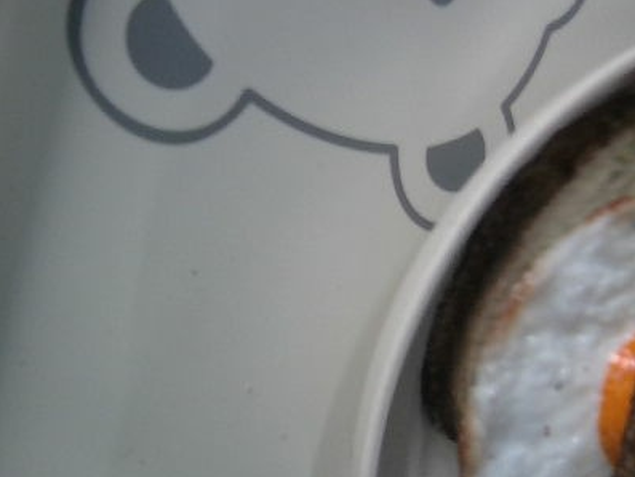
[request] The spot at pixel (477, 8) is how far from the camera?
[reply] approximately 17.1 centimetres
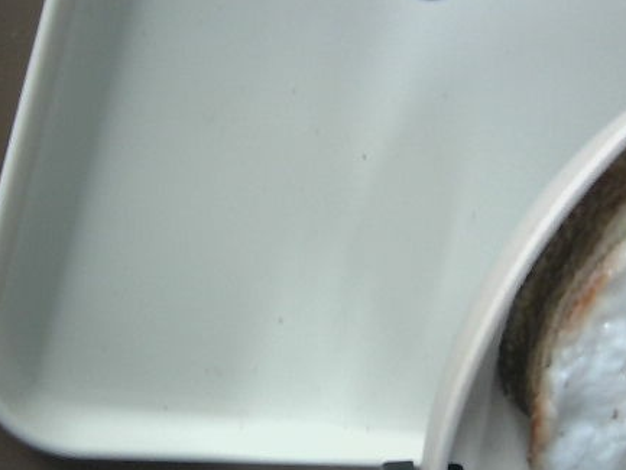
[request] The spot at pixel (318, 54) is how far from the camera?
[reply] approximately 21.3 centimetres
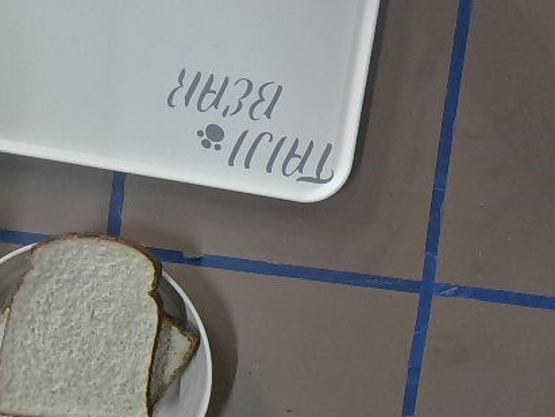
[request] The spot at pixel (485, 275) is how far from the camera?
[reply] approximately 47.3 centimetres
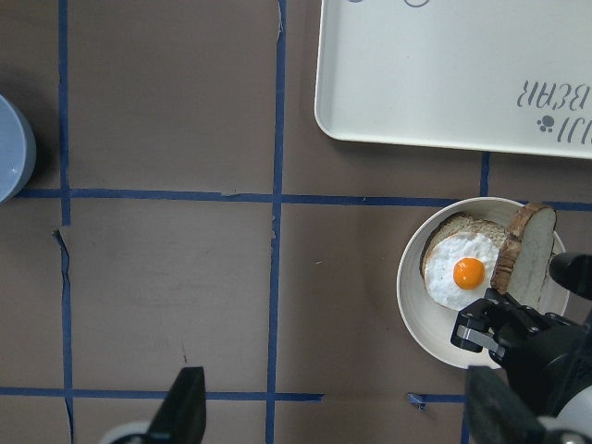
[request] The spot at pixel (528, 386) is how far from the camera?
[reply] approximately 29.6 centimetres
